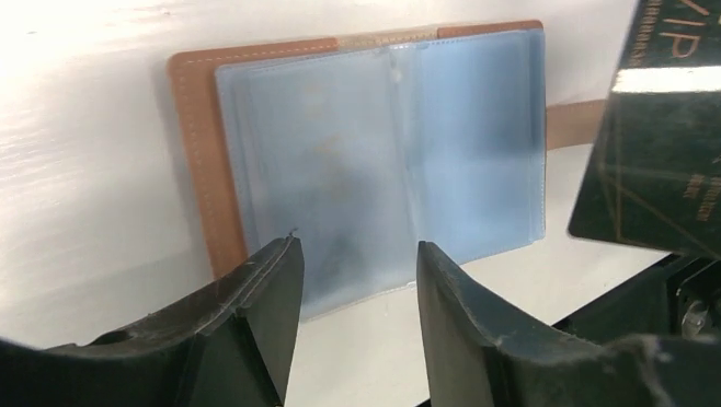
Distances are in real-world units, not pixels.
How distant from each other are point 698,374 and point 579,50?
228 mm

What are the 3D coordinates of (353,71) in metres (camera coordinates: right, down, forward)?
(-0.003, -0.048, 0.172)

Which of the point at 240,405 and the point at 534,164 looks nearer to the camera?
the point at 240,405

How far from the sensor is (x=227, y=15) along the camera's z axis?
0.497ft

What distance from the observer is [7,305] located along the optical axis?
143mm

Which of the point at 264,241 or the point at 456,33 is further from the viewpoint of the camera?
the point at 456,33

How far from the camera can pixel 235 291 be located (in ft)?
0.323

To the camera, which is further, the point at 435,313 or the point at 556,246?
the point at 556,246

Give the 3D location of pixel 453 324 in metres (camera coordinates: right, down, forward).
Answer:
(0.017, 0.022, 0.085)

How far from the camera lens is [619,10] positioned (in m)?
0.231

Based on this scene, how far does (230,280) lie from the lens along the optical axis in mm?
106

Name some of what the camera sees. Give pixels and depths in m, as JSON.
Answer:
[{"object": "card holder", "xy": [373, 158], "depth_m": 0.182}, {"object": "black card", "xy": [689, 92], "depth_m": 0.130}]

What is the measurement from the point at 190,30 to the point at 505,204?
14.9cm

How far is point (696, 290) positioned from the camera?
1.036 ft

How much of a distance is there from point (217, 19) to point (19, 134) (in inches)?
2.59

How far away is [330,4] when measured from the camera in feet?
0.543

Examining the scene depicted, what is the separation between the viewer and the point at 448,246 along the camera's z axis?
206 millimetres

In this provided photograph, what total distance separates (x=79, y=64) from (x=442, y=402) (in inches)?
5.22
